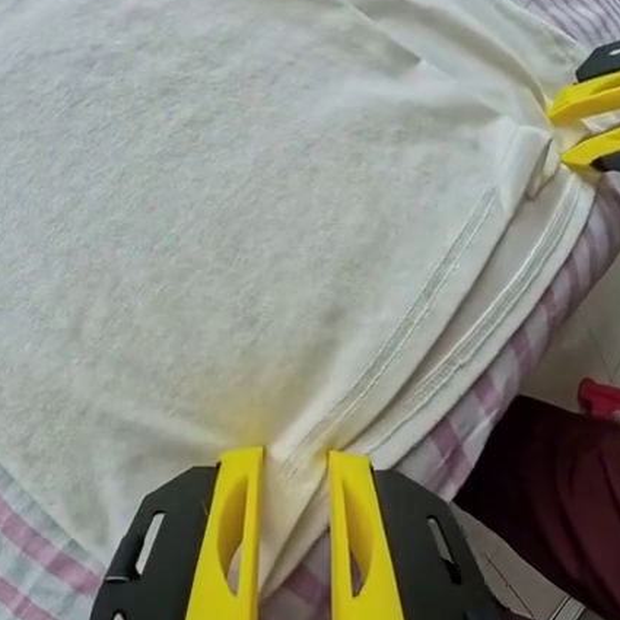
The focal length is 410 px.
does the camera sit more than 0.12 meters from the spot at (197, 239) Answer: Yep
